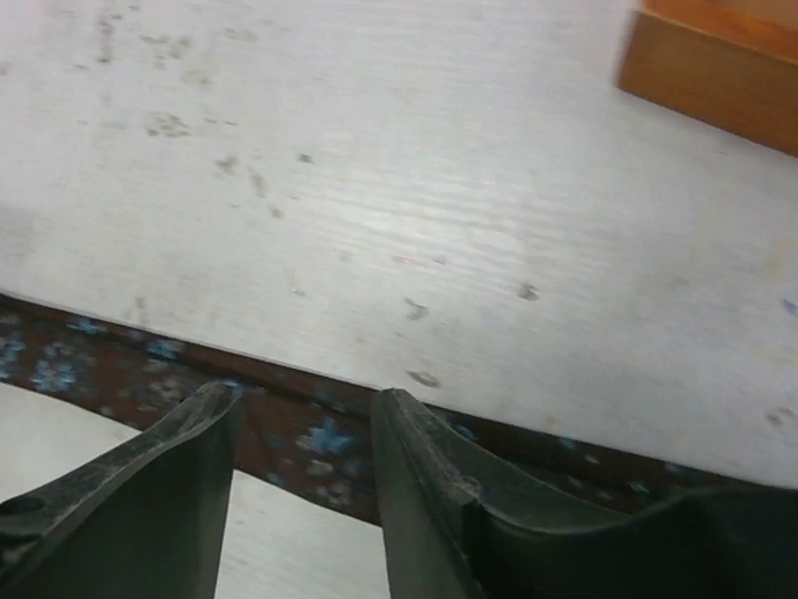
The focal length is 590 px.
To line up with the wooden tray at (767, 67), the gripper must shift right.
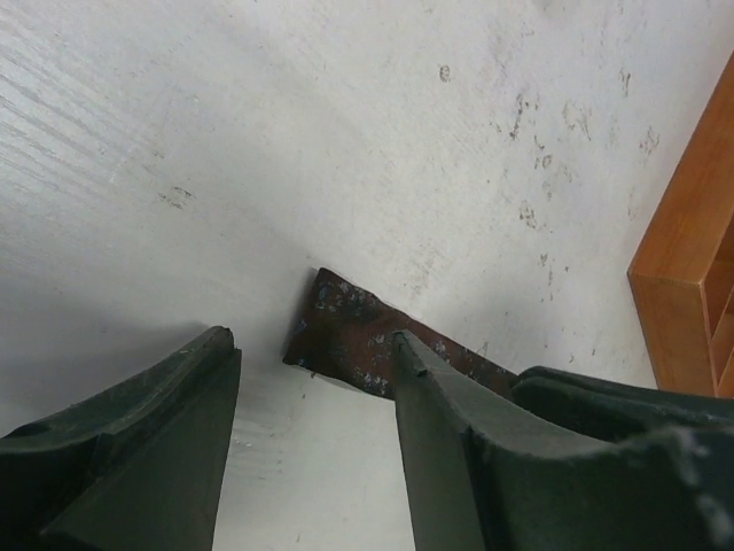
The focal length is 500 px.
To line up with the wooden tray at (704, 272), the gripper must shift right.
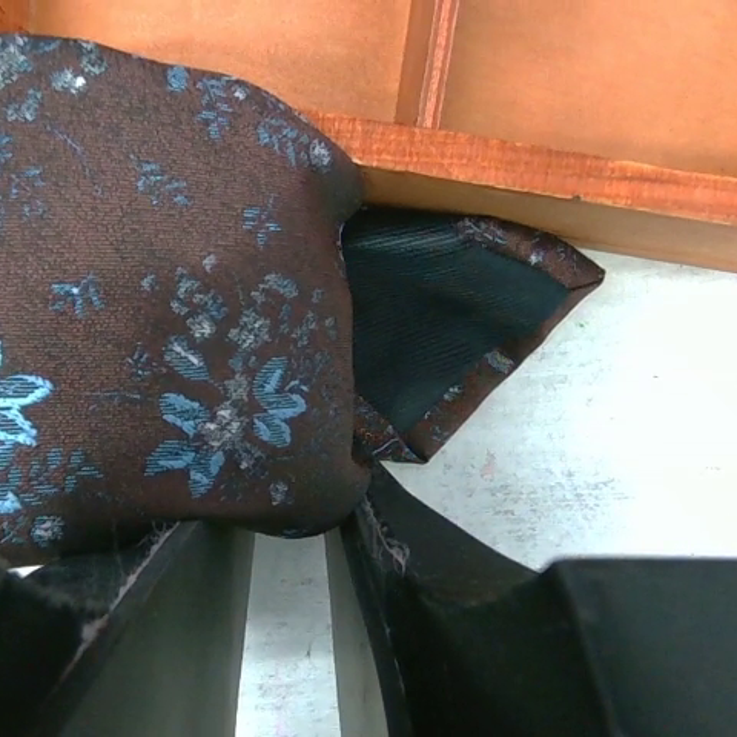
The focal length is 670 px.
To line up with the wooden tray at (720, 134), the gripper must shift right.
